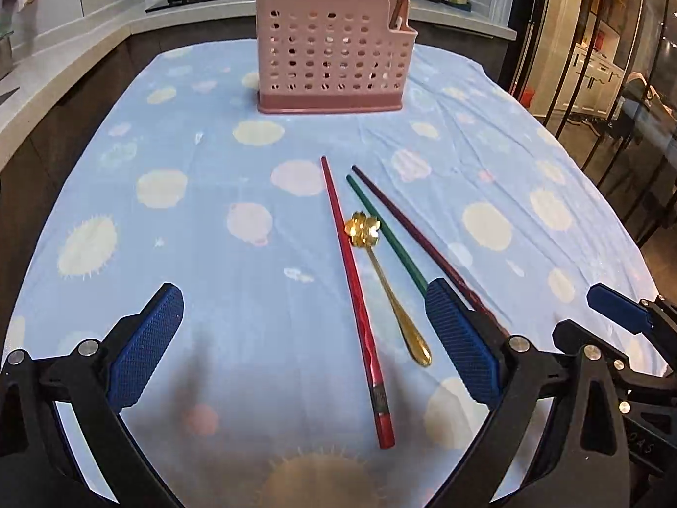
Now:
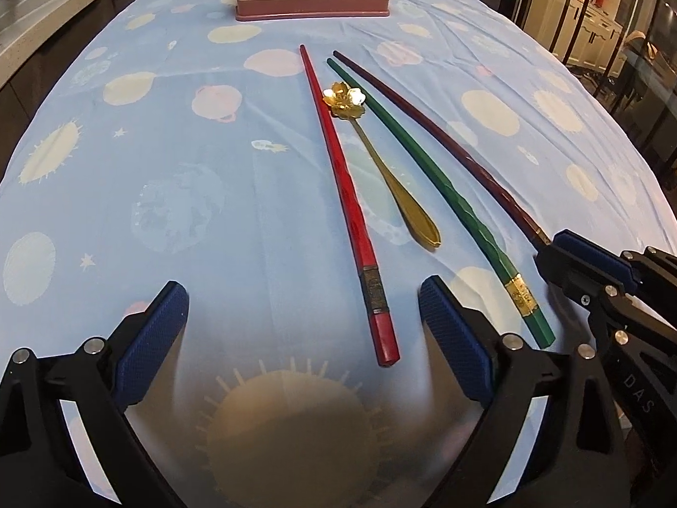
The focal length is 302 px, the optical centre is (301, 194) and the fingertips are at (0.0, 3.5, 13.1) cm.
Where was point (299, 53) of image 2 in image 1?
[321, 167]
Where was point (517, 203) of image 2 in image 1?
[497, 320]
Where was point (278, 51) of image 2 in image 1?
[302, 163]
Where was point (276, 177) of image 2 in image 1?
[306, 308]
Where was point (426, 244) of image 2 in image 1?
[421, 362]
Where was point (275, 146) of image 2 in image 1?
[304, 275]
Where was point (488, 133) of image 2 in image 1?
[482, 251]
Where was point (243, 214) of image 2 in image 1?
[280, 339]
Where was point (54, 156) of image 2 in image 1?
[93, 252]
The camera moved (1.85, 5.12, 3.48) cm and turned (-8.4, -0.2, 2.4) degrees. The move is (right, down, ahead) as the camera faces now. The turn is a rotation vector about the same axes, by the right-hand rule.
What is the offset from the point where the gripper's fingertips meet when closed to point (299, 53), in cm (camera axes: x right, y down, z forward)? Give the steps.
Match in image 1: (321, 167)
Lens distortion: too large to triangulate
Estimated depth ~ 23.0 cm
Right of the camera ~ -0.2 cm
Down from the camera ~ -11.6 cm
Offset = (right, down, depth) - fingertips = (-0.2, -11.6, 23.0) - (0.0, 3.5, 13.1) = (-0.2, -15.1, 9.9) cm
Between the fingers? no
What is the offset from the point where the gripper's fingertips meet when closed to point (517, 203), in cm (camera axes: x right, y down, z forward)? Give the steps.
Match in image 1: (497, 320)
Lens distortion: too large to triangulate
Estimated depth ~ 14.0 cm
Right of the camera ~ 12.3 cm
Down from the camera ~ 0.5 cm
Offset = (right, down, depth) - fingertips = (12.3, 0.5, 14.0) - (0.0, 3.5, 13.1) = (12.3, -3.0, 0.9) cm
Between the fingers? no
